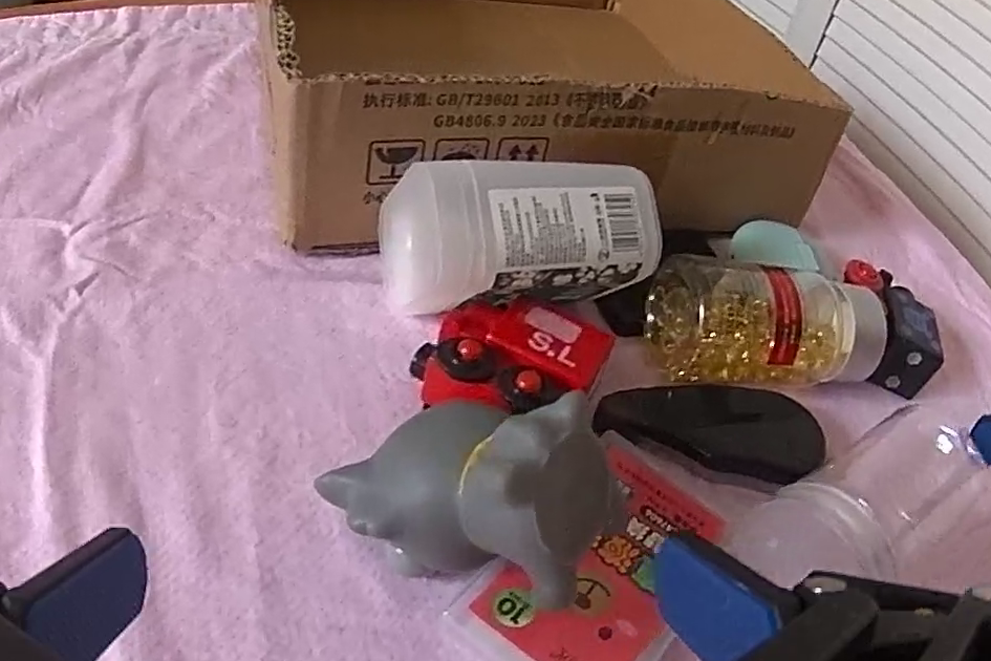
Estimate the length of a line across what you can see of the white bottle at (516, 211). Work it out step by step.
Physical size ≈ 4.3 cm
Edge pixels: (512, 161), (525, 296)
Apparent size = √((525 − 512)² + (296 − 161)²) = 136 px
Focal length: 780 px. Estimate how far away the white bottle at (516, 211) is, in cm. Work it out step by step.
Distance from the camera = focal length × physical size ÷ apparent size = 780 × 4.3 ÷ 136 = 24.7 cm
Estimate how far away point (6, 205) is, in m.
0.298
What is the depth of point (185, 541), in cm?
20.9
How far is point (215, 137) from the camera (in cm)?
34.5
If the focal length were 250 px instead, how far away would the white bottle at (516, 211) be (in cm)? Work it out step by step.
Distance from the camera = focal length × physical size ÷ apparent size = 250 × 4.3 ÷ 136 = 7.9 cm
